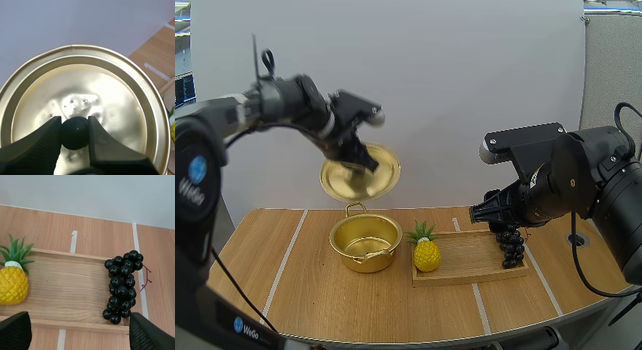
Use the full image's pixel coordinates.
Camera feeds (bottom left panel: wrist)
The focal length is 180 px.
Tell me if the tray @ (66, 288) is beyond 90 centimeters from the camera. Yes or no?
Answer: no
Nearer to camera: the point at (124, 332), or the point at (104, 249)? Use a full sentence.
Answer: Between the point at (124, 332) and the point at (104, 249), the one closer to the camera is the point at (124, 332).
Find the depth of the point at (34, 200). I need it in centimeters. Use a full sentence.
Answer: The point at (34, 200) is at a depth of 47.6 centimeters.
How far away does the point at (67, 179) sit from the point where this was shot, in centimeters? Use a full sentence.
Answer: The camera is separated from the point at (67, 179) by 42.2 centimeters.
